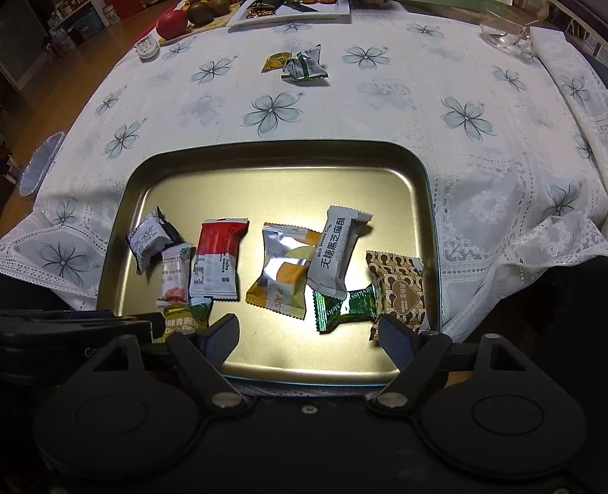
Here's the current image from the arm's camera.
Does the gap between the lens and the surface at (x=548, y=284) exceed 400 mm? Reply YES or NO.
NO
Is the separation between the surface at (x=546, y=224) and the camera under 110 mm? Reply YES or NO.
NO
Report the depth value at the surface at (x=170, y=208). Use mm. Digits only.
280
